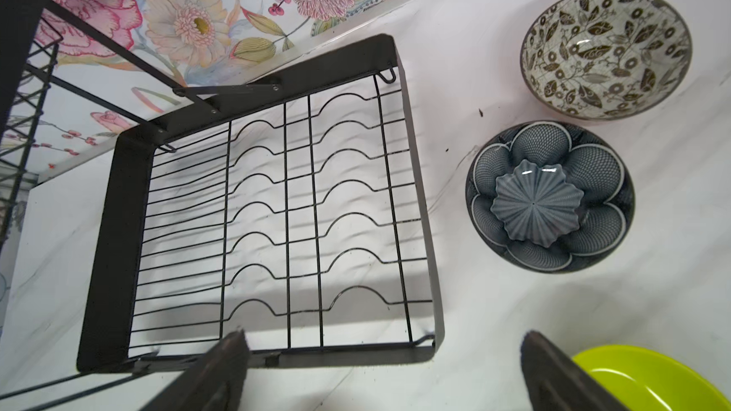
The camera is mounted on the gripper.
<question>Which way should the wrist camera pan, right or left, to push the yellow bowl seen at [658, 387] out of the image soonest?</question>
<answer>left</answer>
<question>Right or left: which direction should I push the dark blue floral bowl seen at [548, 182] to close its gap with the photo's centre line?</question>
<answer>left</answer>
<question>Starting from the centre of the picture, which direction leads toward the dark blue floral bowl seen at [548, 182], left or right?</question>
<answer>right</answer>
